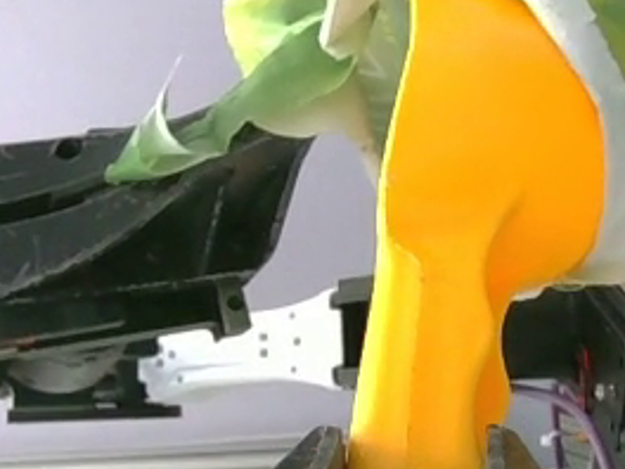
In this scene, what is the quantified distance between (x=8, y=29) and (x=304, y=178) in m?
0.264

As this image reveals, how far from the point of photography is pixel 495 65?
0.613ft

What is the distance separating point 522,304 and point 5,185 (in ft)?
1.112

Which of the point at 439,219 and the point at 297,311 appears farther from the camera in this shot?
the point at 297,311

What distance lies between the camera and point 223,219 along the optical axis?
1.055 ft

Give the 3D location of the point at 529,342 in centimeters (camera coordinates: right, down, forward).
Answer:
(13.2, 6.6, 55.6)

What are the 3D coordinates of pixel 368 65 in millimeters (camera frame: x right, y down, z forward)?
(15, -43, 243)

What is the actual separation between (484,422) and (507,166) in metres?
0.057

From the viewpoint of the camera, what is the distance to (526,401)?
0.691m

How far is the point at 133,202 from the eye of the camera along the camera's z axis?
300mm

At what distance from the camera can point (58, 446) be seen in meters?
0.874

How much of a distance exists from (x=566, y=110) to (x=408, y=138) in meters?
0.034

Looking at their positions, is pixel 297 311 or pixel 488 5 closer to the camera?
pixel 488 5

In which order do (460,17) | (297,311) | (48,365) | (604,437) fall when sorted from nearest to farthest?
1. (460,17)
2. (48,365)
3. (604,437)
4. (297,311)

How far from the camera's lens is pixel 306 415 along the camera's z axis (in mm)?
872

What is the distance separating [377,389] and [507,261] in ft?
0.137

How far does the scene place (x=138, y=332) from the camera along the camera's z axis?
12.97 inches

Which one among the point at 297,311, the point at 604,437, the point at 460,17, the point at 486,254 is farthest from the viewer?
the point at 297,311

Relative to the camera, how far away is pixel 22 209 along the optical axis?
1.015ft

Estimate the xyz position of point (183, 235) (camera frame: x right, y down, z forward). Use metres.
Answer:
(-0.042, 0.001, 0.321)

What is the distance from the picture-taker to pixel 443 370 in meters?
0.146

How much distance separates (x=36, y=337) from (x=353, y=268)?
586 mm

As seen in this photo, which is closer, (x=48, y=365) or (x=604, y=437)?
(x=48, y=365)
